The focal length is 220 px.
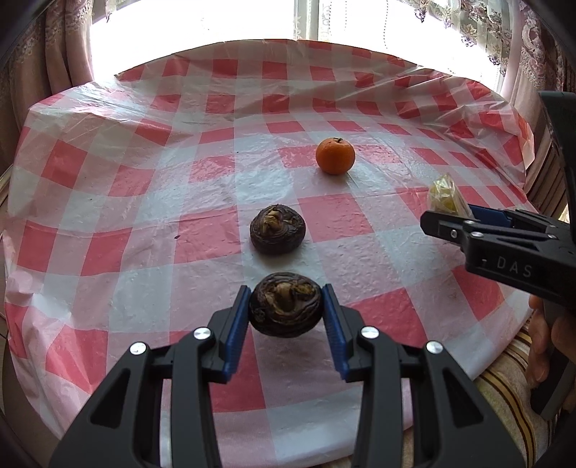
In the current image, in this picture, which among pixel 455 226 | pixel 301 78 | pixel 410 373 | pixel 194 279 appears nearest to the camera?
pixel 410 373

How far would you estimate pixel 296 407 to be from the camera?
9.7cm

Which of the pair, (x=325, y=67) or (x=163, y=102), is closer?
(x=163, y=102)

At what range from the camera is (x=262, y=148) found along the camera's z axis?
284 millimetres

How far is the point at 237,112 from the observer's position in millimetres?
375

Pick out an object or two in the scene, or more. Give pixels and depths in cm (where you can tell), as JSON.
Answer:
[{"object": "striped fabric", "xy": [504, 396]}, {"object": "orange tangerine", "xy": [335, 156], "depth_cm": 21.9}, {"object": "dark brown water chestnut", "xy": [285, 310]}]

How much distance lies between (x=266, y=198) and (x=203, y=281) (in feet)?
0.326

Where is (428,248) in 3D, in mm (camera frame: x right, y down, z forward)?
(127, 10, 171)

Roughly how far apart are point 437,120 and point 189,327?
627mm

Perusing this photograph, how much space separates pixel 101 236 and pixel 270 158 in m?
0.220

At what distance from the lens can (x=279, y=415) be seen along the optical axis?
0.094 metres

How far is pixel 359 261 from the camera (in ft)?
0.536

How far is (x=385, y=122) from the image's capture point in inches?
15.58

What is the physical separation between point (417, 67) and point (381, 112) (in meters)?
0.236

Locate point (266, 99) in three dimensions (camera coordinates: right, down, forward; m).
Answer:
(-0.041, -0.281, 0.390)

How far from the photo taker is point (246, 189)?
221mm

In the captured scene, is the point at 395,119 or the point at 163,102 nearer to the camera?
the point at 163,102

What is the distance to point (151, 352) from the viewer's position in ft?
0.209
